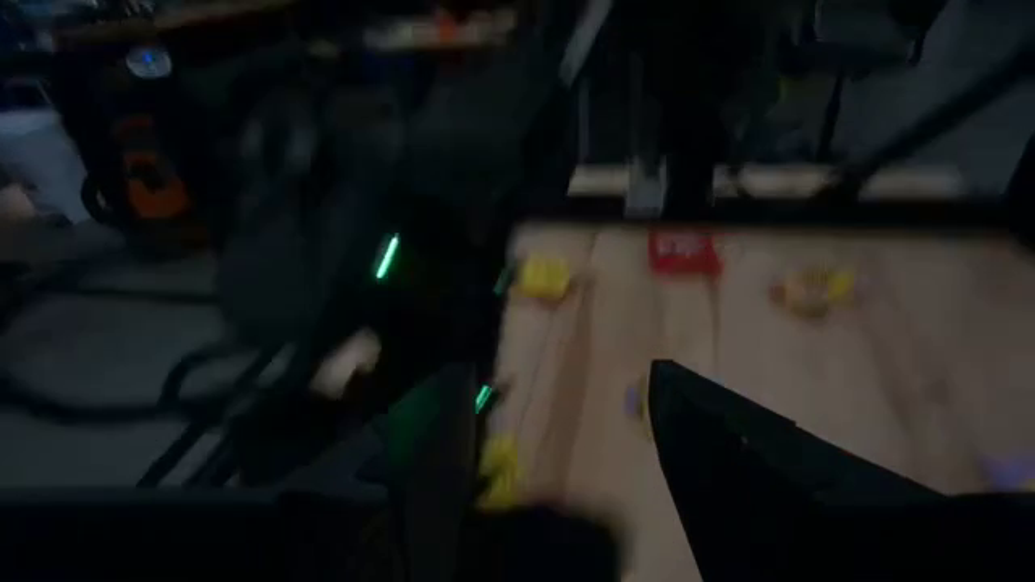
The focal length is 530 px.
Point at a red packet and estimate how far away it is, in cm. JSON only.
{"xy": [684, 256], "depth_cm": 62.5}
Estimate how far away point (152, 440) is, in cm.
159.2
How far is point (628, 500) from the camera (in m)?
0.382
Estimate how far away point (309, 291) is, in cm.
18.5
